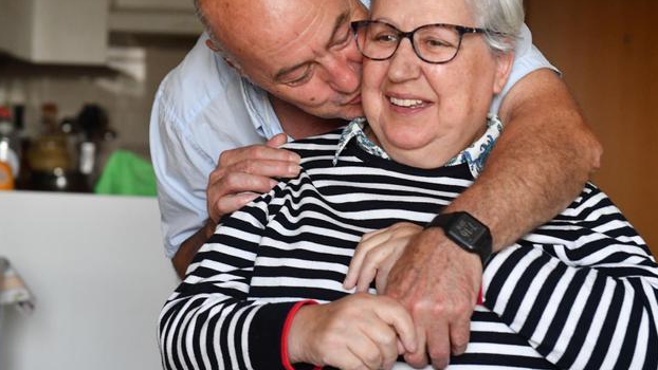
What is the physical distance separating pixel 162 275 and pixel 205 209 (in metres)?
0.91

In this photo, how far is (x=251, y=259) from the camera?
1.33 m

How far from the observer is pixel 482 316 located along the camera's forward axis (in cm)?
118

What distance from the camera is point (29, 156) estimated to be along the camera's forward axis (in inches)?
159

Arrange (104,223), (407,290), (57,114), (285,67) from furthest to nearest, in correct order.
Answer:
(57,114)
(104,223)
(285,67)
(407,290)

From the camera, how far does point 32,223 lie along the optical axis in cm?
262

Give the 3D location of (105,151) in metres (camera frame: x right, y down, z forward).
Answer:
(-1.01, -0.15, 4.43)

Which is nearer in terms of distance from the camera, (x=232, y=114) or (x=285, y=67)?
(x=285, y=67)

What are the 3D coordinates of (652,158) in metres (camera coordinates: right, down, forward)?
(1.46, -0.12, 4.54)

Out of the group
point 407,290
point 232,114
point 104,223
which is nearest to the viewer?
point 407,290

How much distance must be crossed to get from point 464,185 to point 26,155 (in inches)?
123

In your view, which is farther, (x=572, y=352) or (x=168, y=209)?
(x=168, y=209)

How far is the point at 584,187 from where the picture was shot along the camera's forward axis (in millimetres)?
1337

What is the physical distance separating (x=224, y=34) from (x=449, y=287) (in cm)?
55

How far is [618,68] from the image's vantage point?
14.8ft

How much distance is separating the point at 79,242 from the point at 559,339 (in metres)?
1.75

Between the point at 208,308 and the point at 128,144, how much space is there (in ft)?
10.9

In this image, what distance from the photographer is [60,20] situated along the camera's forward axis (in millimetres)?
4151

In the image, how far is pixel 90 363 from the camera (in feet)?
8.74

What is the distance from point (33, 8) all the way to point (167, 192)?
8.74ft

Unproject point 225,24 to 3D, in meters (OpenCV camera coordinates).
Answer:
(-0.15, -0.23, 1.42)

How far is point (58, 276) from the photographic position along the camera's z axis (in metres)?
2.64
